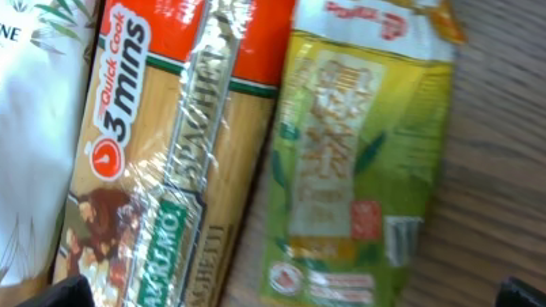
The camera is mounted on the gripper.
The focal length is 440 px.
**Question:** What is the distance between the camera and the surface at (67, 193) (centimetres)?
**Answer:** about 22.6 cm

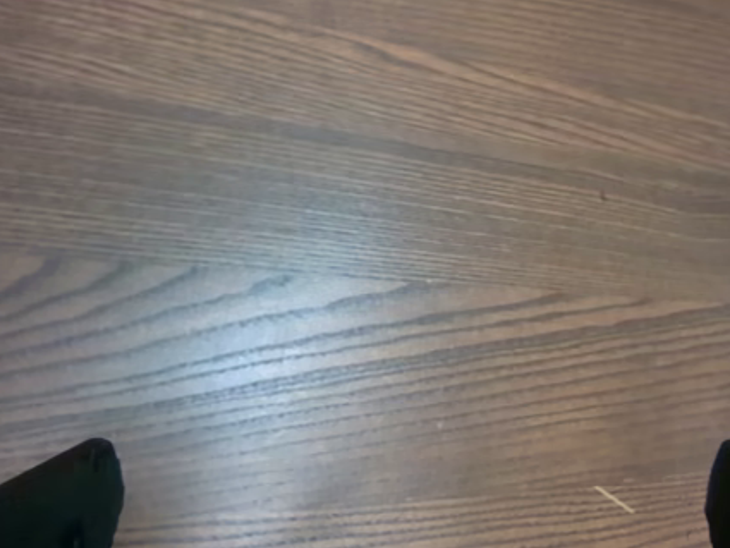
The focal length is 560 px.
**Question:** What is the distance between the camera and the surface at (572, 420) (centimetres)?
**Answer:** about 33.8 cm

